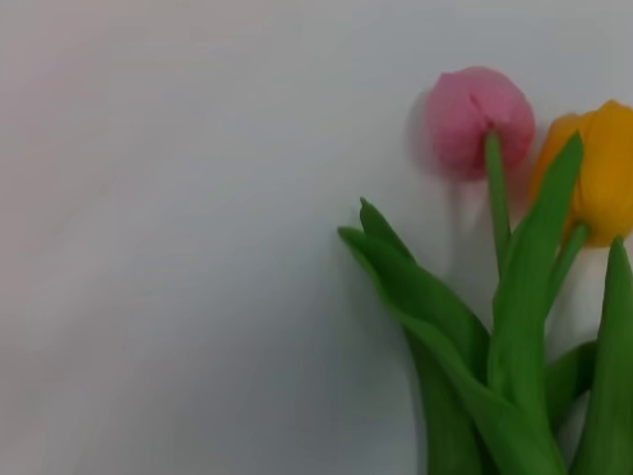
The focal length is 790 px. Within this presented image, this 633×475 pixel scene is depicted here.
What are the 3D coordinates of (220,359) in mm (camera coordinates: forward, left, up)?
(231, 28, -35)

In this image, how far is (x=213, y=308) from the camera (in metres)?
0.24

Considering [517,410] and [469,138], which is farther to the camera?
[469,138]

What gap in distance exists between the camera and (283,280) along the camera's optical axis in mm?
241

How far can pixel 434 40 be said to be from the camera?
0.28 metres

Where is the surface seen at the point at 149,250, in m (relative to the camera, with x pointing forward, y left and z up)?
(0.240, 0.050, -0.004)

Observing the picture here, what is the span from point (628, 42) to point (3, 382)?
235 millimetres

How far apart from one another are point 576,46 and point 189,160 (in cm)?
14.3

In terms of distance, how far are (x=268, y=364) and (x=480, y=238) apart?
0.258 feet

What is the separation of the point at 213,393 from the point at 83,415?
36 mm

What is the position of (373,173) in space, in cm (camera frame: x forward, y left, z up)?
(25.7, -1.8, 2.1)

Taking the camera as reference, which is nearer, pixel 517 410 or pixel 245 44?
pixel 517 410

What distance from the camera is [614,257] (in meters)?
0.21

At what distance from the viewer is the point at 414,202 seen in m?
0.26

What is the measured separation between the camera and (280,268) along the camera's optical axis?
0.24 m

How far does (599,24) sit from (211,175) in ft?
0.50

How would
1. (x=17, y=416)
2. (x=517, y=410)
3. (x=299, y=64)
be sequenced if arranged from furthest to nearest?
(x=299, y=64)
(x=17, y=416)
(x=517, y=410)

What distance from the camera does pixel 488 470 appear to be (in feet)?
0.66

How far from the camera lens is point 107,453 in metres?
0.22

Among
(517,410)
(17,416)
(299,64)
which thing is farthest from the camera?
(299,64)

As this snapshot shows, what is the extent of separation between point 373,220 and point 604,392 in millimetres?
79

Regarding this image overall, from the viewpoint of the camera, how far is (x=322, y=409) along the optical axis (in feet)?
0.75

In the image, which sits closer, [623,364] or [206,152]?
[623,364]
